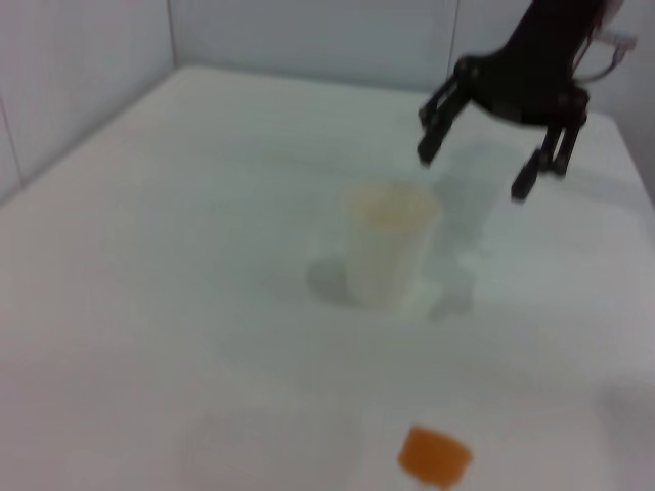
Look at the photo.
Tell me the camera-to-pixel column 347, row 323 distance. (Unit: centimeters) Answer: 44.9 cm
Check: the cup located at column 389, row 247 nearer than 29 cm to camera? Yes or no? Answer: no
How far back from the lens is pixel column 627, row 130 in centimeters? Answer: 80.7 cm
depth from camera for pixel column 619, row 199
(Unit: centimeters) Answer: 62.5 cm
